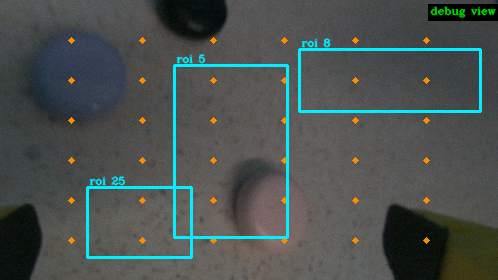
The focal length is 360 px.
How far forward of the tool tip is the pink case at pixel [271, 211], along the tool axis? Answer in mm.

93 mm

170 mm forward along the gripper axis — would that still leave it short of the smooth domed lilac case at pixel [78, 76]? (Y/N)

N

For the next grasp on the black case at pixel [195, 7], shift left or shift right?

left

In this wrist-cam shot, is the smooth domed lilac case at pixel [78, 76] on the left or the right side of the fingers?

left

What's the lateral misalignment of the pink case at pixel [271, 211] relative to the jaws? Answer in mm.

36 mm right

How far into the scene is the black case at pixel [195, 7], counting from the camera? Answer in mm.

239 mm

